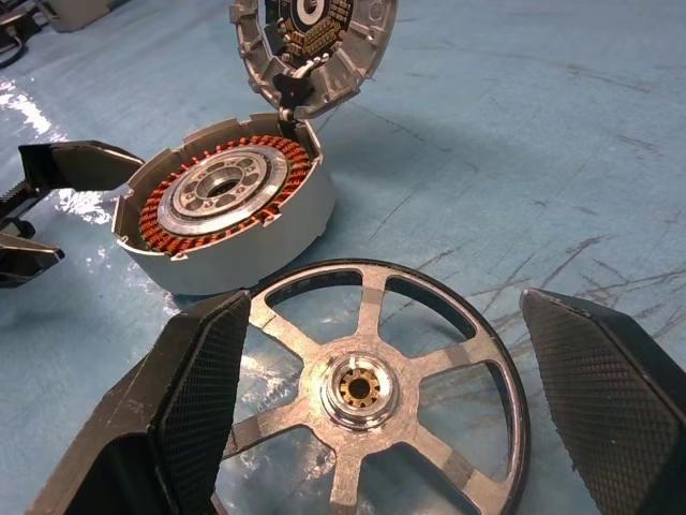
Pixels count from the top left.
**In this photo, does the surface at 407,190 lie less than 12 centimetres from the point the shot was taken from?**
no

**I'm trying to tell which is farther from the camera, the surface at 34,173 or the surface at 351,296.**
the surface at 34,173

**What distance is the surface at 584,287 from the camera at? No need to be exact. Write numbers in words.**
fourteen centimetres

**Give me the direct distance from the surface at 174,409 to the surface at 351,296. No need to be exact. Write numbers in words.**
ten centimetres

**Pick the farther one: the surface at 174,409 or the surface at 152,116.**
the surface at 152,116

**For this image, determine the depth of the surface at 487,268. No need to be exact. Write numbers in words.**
fifteen centimetres

